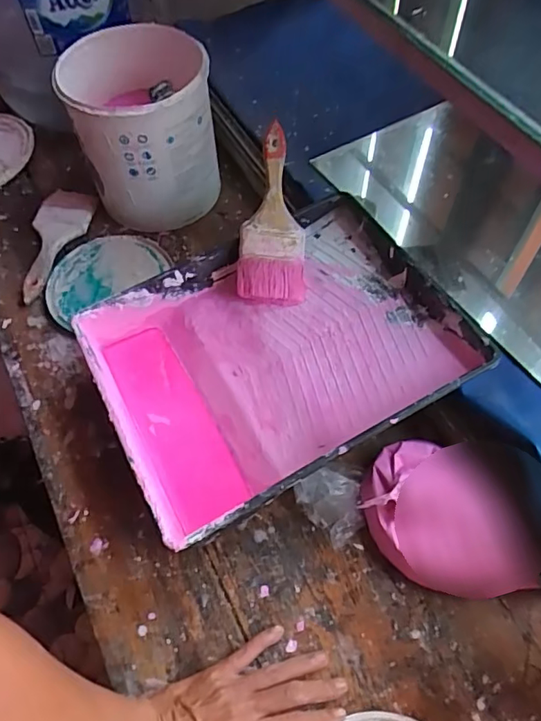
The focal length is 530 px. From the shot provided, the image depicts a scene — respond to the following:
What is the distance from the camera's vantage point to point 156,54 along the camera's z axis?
2.106ft

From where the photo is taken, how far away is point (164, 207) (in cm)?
70.4

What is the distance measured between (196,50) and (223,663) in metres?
0.655

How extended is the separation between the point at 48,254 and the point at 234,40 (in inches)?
19.07

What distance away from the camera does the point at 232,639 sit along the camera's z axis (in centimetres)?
46.9

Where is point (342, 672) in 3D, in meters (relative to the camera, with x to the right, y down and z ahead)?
(0.062, 0.268, 0.453)

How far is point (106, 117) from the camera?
0.579m

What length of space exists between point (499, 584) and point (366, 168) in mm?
1025

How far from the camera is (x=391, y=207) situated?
4.199 ft

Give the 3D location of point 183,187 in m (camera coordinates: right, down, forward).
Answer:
(-0.112, -0.224, 0.683)

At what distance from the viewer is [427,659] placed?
45.9 centimetres

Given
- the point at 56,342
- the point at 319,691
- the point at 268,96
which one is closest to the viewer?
the point at 319,691

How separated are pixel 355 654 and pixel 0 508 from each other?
43.30 inches

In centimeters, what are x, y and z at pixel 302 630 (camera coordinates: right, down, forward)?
(2.9, 24.1, 47.3)

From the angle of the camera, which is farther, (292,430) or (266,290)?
(266,290)

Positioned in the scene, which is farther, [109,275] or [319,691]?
[109,275]

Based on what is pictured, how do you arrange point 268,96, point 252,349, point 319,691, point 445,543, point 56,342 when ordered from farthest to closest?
point 268,96 → point 56,342 → point 252,349 → point 445,543 → point 319,691

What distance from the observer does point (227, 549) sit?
51.1 centimetres

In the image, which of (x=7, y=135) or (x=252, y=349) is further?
(x=7, y=135)

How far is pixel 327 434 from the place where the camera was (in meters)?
0.519

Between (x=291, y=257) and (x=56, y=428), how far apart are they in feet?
1.064

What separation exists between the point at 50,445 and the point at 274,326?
0.276m

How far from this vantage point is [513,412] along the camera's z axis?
0.497m
